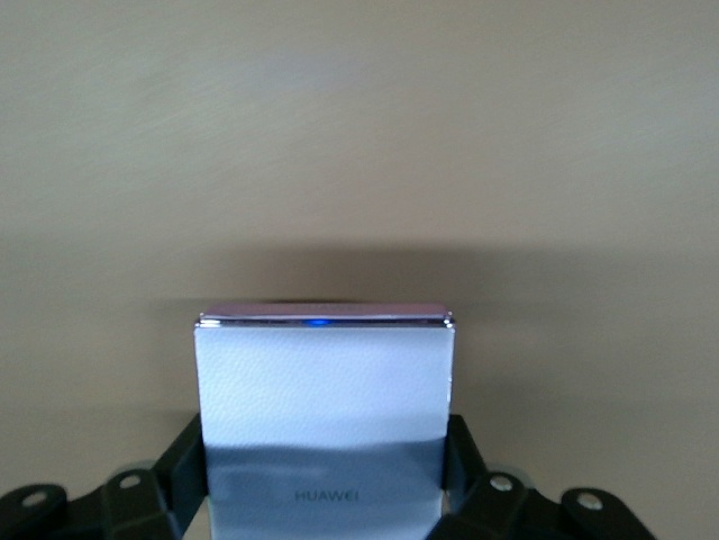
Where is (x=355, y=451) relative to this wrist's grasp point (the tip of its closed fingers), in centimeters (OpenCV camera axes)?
(0.9, -0.5, -3.3)

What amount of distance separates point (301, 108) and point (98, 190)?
77 millimetres

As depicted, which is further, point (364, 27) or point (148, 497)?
point (364, 27)

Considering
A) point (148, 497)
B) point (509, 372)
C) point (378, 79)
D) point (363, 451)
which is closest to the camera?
point (148, 497)

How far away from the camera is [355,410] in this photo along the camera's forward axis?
0.421 ft

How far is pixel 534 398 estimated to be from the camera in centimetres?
17.9

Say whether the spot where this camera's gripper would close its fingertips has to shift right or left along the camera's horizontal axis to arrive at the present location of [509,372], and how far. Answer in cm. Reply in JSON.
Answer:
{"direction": "right", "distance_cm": 7.1}

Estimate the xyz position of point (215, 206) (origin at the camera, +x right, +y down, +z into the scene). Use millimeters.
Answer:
(-53, -23, 156)

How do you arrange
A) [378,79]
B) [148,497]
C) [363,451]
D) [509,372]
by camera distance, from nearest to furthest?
[148,497] < [363,451] < [378,79] < [509,372]

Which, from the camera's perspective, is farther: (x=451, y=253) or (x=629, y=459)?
(x=629, y=459)

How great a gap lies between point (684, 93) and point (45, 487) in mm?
242

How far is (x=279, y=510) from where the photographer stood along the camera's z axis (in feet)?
0.439

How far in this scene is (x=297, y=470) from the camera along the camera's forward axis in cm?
13.1

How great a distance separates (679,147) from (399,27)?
118mm

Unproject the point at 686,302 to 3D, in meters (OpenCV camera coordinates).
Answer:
(0.135, 0.013, 0.179)

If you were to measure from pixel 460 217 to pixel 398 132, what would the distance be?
0.039m

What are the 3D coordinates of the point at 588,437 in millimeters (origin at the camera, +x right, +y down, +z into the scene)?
(97, 71, 184)

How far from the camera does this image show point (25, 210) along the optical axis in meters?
0.150

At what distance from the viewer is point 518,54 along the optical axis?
0.157 meters

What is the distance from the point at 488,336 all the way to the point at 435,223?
0.050 metres

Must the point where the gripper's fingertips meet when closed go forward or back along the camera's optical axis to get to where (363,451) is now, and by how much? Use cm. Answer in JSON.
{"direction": "back", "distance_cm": 3.3}

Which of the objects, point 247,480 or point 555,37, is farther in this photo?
point 555,37

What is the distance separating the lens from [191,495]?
0.127 metres

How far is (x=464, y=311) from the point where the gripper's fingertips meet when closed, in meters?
0.068

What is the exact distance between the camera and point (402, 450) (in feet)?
0.431

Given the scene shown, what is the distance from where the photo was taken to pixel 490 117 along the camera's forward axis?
0.524 feet

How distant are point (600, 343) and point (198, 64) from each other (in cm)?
18.7
